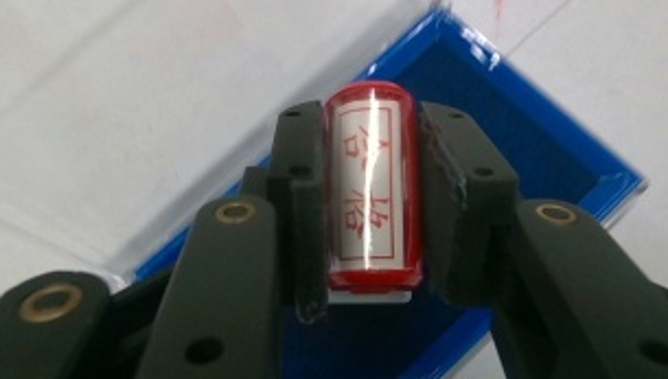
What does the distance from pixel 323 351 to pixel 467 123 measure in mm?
77

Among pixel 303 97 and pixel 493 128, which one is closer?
pixel 493 128

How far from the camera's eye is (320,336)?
0.137 m

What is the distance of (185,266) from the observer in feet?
0.220

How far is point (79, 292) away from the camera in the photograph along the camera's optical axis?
6.4 centimetres

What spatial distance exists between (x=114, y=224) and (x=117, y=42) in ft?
0.237

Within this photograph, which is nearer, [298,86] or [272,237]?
[272,237]

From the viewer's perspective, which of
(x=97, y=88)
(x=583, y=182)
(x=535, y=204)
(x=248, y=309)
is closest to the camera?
(x=248, y=309)

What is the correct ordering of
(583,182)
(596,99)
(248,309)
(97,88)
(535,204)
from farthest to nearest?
(97,88)
(596,99)
(583,182)
(535,204)
(248,309)

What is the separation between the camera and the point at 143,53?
7.20 inches

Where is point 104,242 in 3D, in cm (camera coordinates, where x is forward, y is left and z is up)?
(16.6, 8.0, -1.8)

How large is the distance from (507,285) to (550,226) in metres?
0.013

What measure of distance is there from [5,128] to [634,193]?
21.9cm

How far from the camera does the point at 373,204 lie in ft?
0.337

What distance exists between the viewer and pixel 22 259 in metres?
0.168

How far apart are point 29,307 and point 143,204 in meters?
0.111

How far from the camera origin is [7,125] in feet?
0.596

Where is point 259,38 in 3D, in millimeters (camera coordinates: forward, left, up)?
(179, 28, 57)

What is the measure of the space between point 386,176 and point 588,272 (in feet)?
0.156

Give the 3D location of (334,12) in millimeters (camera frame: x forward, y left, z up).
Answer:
(178, 0, 67)

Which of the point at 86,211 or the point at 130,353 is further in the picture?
the point at 86,211

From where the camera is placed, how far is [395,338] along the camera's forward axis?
13.4 cm

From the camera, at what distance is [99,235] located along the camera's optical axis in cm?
16.7
